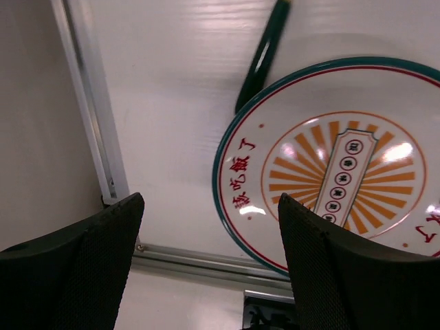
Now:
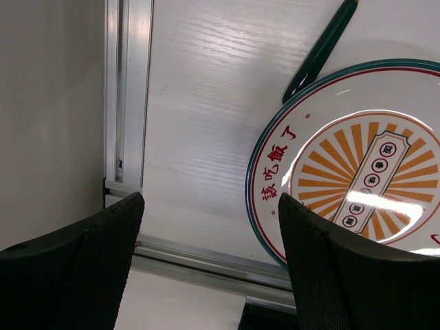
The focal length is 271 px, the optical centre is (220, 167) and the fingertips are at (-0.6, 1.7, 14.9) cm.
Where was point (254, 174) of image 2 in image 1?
[219, 187]
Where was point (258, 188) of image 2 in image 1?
[228, 199]
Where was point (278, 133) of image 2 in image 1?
[235, 145]
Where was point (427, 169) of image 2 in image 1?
[400, 162]
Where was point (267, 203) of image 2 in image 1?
[241, 210]
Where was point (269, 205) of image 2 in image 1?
[244, 211]
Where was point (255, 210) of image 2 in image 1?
[229, 218]
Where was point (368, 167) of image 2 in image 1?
[336, 166]
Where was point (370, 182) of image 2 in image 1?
[342, 180]
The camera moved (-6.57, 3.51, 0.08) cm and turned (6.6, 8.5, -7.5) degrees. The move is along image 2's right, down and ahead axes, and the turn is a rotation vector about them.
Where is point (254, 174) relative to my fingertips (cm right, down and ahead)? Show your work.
Same point in image 1: (219, 187)
Lens distortion: small
Without the rotation = (219, 187) rotated by (-6.6, -8.5, 7.5) degrees = (173, 216)
Shift in x = 173 - 254 = -81 px
Pixels from centre = 173 - 220 = -47 px
Depth = (focal length · move right - pixels from centre · move ahead) / shift = (271 · (-6.57) - (-47) · 0.08) / (-81) = (-1780.47 - (-3.76)) / (-81) = -1776.71 / (-81) = 21.9 cm
Right of the camera = (x - centre x) · depth / focal length = (254 - 220) · 21.9 / 271 = 2.7 cm
Down from the camera = (y - centre y) · depth / focal length = (174 - 167) · 21.9 / 271 = 0.6 cm
Offset = (right, down, depth) - fingertips = (2.7, 0.6, 21.9) - (-0.6, 1.7, 14.9) = (3.3, -1.1, 7.0) cm
Between the fingers? no
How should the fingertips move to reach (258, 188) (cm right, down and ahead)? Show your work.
Same point in image 1: (228, 199)
Lens distortion: small
Without the rotation = (228, 199) rotated by (-6.6, -8.5, 7.5) degrees = (181, 230)
Shift in x = 181 - 258 = -77 px
Pixels from centre = 181 - 220 = -39 px
Depth = (focal length · move right - pixels from centre · move ahead) / shift = (271 · (-6.57) - (-39) · 0.08) / (-77) = (-1780.47 - (-3.12)) / (-77) = -1777.35 / (-77) = 23.1 cm
Right of the camera = (x - centre x) · depth / focal length = (258 - 220) · 23.1 / 271 = 3.2 cm
Down from the camera = (y - centre y) · depth / focal length = (188 - 167) · 23.1 / 271 = 1.8 cm
Offset = (right, down, depth) - fingertips = (3.2, 1.8, 23.1) - (-0.6, 1.7, 14.9) = (3.8, 0.1, 8.2) cm
Between the fingers? no
